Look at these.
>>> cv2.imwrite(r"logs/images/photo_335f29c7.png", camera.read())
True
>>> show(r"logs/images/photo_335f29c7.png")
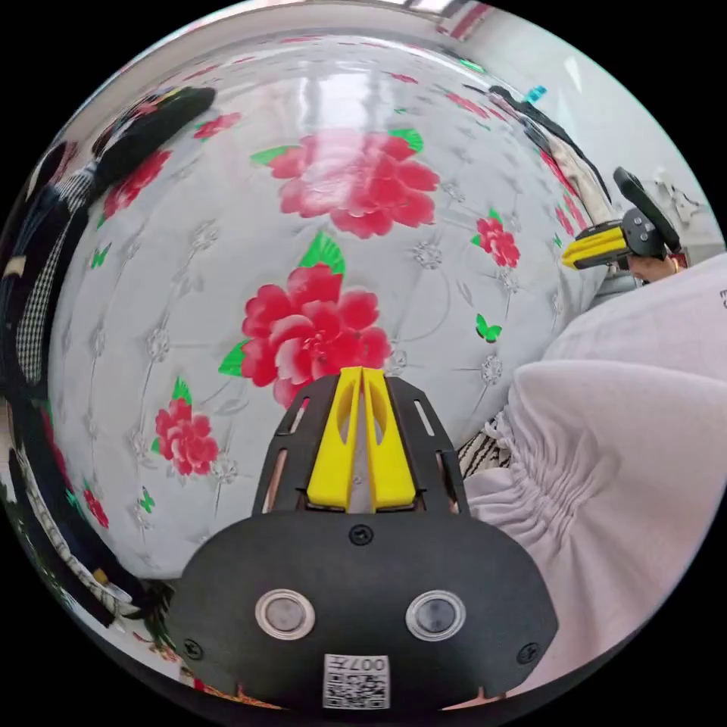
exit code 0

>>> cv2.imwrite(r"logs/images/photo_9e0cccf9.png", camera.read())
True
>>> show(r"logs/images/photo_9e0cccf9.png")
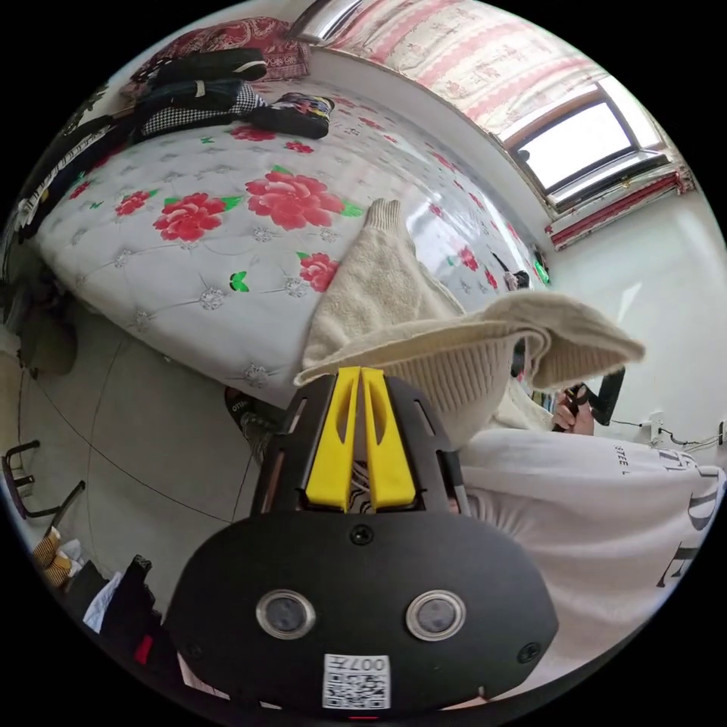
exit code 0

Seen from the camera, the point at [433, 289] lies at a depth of 43.9 cm.
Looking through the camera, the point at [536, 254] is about 151.5 cm away.
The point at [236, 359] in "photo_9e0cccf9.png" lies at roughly 24.4 cm from the camera.
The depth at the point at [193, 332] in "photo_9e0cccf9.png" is 21.7 cm.
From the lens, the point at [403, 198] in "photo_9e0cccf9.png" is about 52.1 cm away.
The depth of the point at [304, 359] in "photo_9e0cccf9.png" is 27.7 cm.
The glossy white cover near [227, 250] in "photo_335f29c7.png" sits 16.3 cm from the camera.
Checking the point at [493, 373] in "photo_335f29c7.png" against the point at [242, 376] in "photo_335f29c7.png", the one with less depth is the point at [242, 376] in "photo_335f29c7.png".
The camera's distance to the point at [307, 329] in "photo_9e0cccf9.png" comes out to 29.1 cm.
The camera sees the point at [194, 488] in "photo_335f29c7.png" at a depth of 16.0 cm.
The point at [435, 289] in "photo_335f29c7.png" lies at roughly 20.5 cm from the camera.
